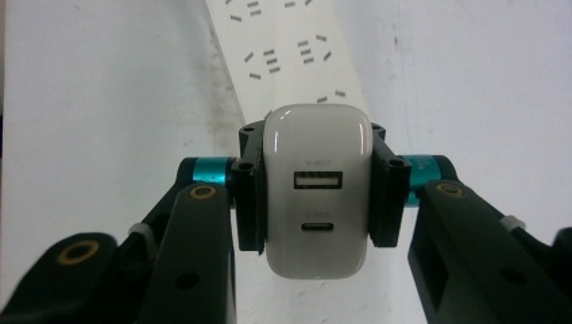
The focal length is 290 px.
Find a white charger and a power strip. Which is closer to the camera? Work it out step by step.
White charger: pixel (319, 143), depth ≈ 9.3 cm
Power strip: pixel (278, 35), depth ≈ 20.4 cm
Depths: 9.3 < 20.4
Answer: white charger
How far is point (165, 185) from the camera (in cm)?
21.4
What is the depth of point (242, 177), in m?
0.084
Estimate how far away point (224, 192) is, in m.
0.077
